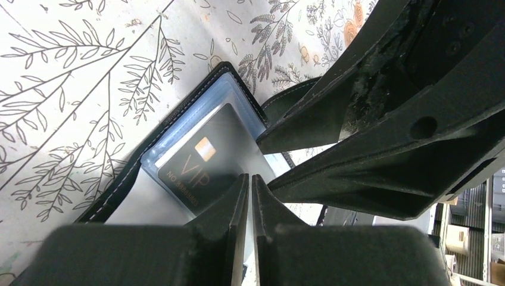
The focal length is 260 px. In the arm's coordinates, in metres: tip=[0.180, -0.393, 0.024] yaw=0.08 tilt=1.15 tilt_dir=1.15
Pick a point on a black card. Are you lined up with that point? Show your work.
Black card: pixel (203, 164)
Spot straight below the gripper: (250, 177)
Error right in the image ~ -0.025 m
Error up in the image ~ 0.008 m
Image right, in the arm's axes = (cos(yaw), sin(yaw)) = (cos(0.08), sin(0.08)) = (0.997, 0.080)
Image up, in the arm's axes = (-sin(yaw), cos(yaw)) = (-0.080, 0.997)
Move = error right * image right + error up * image up = -0.025 * (0.997, 0.080) + 0.008 * (-0.080, 0.997) = (-0.026, 0.006) m
New position = tip + move = (0.180, -0.393) + (-0.026, 0.006) = (0.154, -0.387) m
Distance to move = sqrt((-0.026)**2 + 0.006**2) = 0.027 m
Lined up (within 0.02 m)? 0.027 >= 0.02, so no
